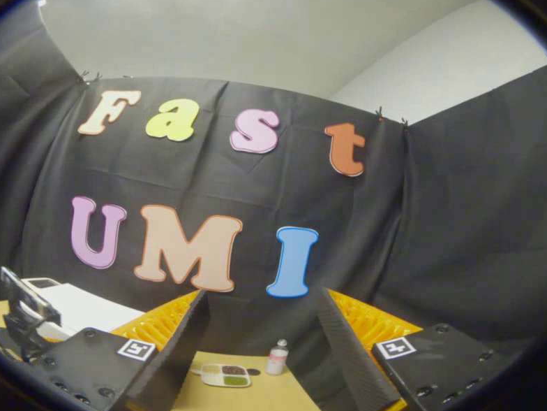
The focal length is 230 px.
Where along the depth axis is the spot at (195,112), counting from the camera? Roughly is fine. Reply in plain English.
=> The camera depth at the spot at (195,112) is 811mm.
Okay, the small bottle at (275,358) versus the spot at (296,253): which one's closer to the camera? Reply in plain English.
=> In the comparison between the small bottle at (275,358) and the spot at (296,253), the closer to the camera is the small bottle at (275,358).
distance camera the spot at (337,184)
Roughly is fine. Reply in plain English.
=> Relative to the camera, the spot at (337,184) sits at a depth of 859mm.
